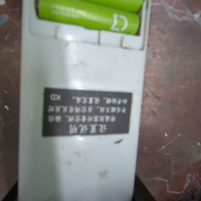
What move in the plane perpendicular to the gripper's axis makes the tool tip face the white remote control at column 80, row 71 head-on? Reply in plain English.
It needs 0.0 inches to the right and 2.8 inches up.
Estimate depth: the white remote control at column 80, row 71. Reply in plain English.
Roughly 2.1 inches from the viewpoint.
